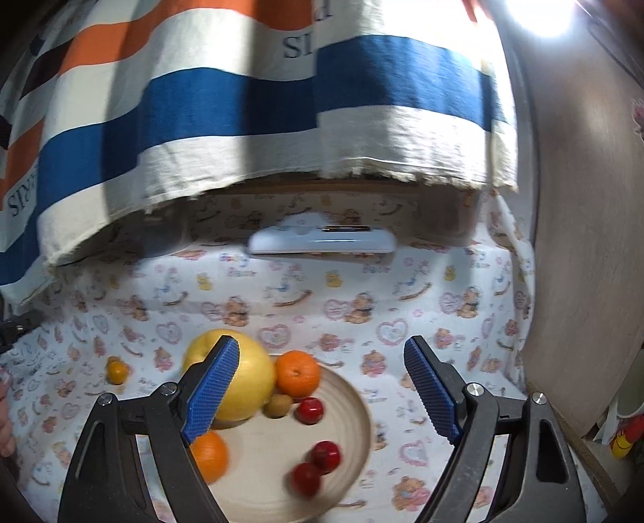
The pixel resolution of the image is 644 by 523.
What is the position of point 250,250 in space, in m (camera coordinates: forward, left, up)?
(0.228, 0.068, 0.020)

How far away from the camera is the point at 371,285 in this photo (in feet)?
0.81

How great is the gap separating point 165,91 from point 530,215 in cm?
41.9

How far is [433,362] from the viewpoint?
86mm

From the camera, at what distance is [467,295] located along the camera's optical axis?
0.25 metres

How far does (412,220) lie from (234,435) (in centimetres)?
33.8

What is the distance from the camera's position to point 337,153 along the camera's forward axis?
0.17m

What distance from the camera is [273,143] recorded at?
233 millimetres

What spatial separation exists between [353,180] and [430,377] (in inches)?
13.44

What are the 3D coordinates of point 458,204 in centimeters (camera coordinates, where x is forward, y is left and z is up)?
(23.5, -15.0, 7.3)

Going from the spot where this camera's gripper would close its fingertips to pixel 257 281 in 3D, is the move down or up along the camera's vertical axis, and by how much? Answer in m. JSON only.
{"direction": "up", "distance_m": 0.027}

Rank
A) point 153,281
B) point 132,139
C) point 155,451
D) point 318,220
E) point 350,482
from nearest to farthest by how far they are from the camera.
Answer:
point 155,451, point 350,482, point 132,139, point 153,281, point 318,220

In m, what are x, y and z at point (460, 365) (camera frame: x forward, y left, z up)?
(0.242, -0.162, -0.111)

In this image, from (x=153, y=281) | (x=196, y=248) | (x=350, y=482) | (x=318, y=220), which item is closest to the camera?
(x=350, y=482)

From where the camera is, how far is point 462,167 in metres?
0.16

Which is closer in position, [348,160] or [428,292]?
[348,160]

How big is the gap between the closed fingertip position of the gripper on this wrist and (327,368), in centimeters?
13.2

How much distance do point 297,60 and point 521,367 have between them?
1.543 ft

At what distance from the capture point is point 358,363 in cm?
27.0

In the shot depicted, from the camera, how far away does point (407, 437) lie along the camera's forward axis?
17.9 cm

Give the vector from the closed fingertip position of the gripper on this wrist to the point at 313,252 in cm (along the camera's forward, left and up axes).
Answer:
(9.5, 0.9, 5.4)

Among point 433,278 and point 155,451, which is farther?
point 433,278

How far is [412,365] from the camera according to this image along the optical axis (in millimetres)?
99

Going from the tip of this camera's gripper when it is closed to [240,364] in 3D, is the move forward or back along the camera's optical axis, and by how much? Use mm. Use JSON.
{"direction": "forward", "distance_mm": 49}

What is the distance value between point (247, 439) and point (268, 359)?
3.16 inches

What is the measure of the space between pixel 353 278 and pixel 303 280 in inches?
1.95
